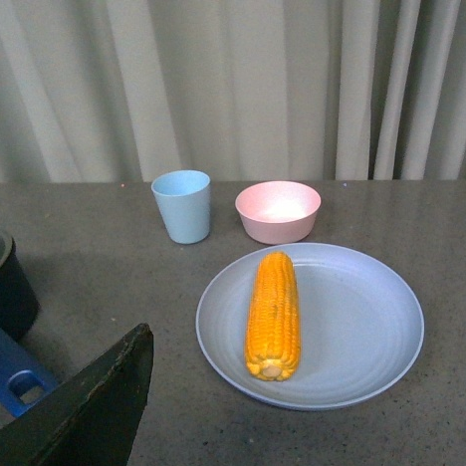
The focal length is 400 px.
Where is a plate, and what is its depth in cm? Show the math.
Pixel: (360, 313)
Edges: (196, 327), (423, 327)
Apparent size = 423 - 196 = 227 px
True size ≈ 21.6 cm
Depth = focal length · true size / apparent size = 400 · 21.6 / 227 = 38.1 cm
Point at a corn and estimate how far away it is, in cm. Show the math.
Pixel: (273, 334)
Edges: (248, 316), (299, 316)
Apparent size = 299 - 248 = 51 px
True size ≈ 4.7 cm
Depth = focal length · true size / apparent size = 400 · 4.7 / 51 = 36.9 cm
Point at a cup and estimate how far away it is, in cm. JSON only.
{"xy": [184, 199], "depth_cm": 49.4}
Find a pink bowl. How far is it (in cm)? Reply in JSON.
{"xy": [277, 209], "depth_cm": 59.8}
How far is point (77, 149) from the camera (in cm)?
67.9
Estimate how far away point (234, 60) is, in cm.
59.6
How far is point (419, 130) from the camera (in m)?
0.650
